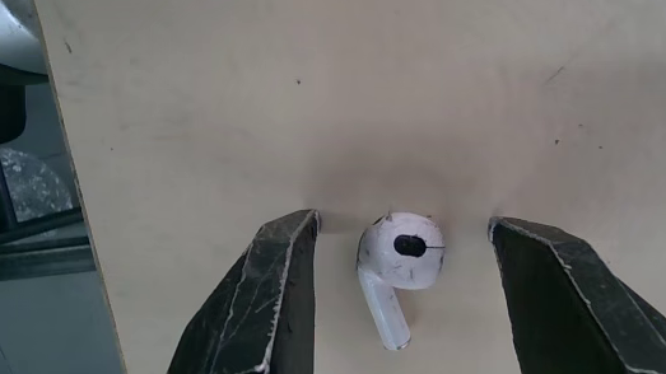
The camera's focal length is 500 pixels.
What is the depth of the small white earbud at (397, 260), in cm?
10.3
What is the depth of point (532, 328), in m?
0.08
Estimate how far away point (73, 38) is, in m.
0.09
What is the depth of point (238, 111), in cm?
9.3
